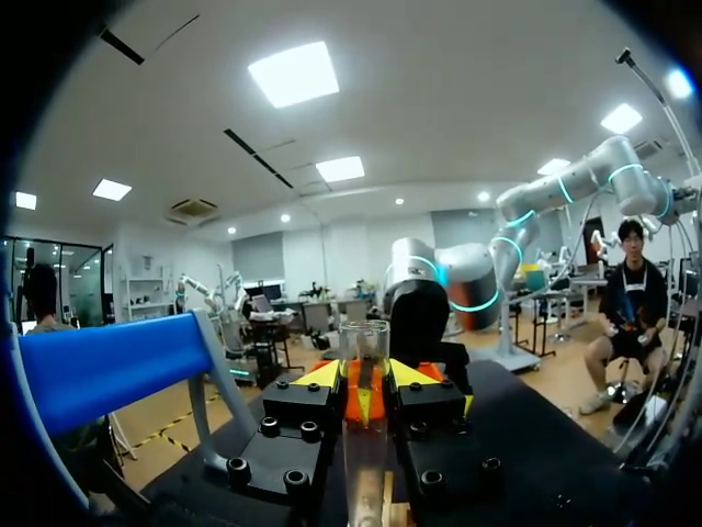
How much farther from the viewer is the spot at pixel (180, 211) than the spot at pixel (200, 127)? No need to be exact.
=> The spot at pixel (180, 211) is 1.6 m farther back.
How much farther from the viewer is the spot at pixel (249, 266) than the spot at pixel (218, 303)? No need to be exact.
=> The spot at pixel (249, 266) is 3.1 m farther back.
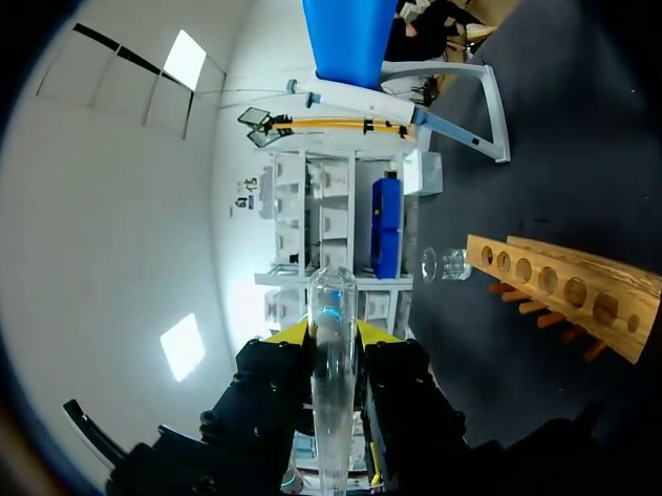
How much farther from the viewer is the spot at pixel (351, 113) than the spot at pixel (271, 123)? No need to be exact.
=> The spot at pixel (351, 113) is 0.6 m farther back.
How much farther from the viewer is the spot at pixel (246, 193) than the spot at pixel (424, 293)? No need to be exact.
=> The spot at pixel (246, 193) is 1.8 m farther back.
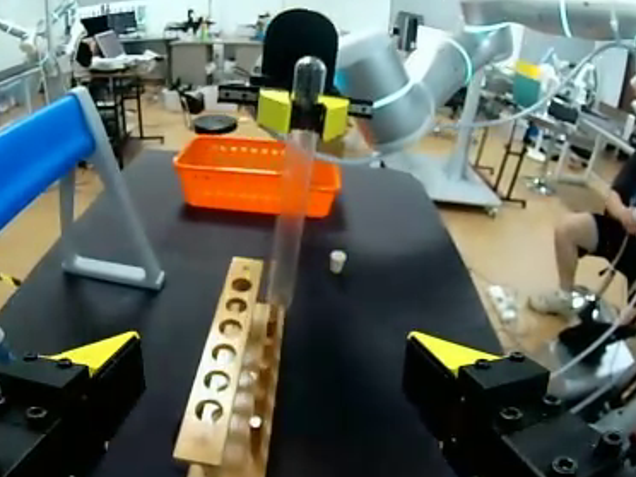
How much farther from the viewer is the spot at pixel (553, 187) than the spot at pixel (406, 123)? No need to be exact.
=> The spot at pixel (553, 187) is 2.6 m farther back.
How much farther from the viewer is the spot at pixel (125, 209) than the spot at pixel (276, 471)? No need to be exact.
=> The spot at pixel (125, 209) is 0.1 m farther back.
